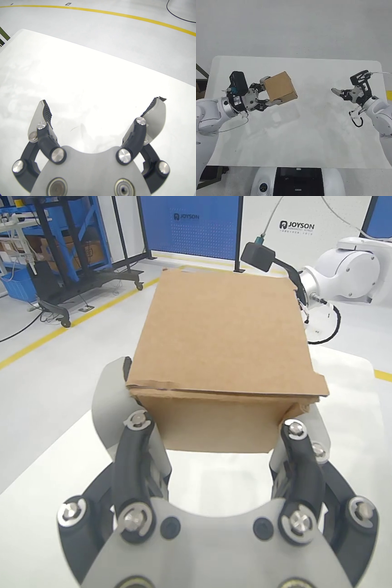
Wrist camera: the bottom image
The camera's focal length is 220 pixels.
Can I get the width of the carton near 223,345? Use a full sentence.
The real width of the carton near 223,345 is roughly 79 mm.
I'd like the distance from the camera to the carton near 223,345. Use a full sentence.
Looking through the camera, the carton near 223,345 is about 100 mm away.
